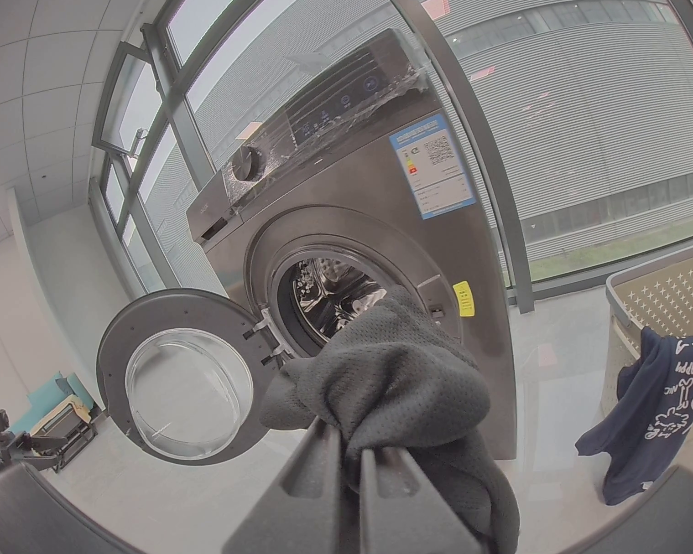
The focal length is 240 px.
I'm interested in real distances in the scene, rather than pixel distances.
Let me check the distance from the point at (205, 134) to the point at (372, 405).

190.6 cm.

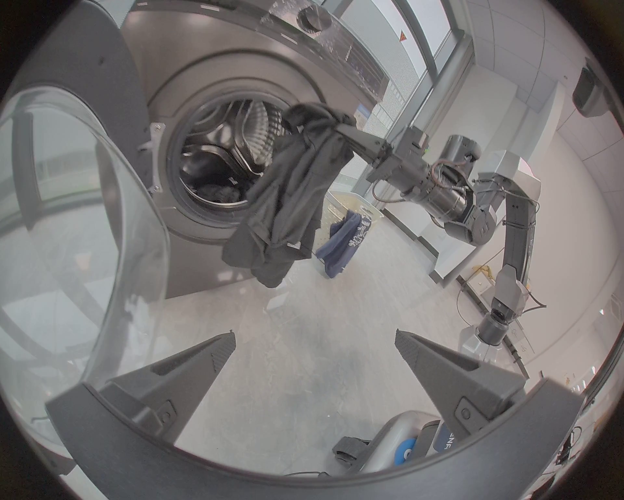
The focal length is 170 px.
Let me check the distance from the point at (416, 285) to the point at (389, 362).

86.8 cm.

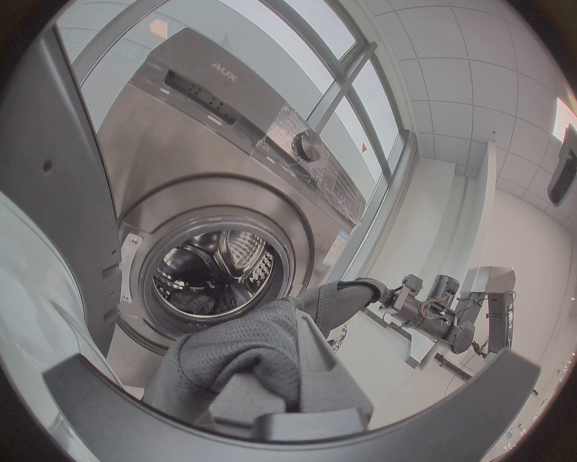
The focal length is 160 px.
Let me check the distance from the point at (358, 264) to the point at (264, 130).

213.6 cm.

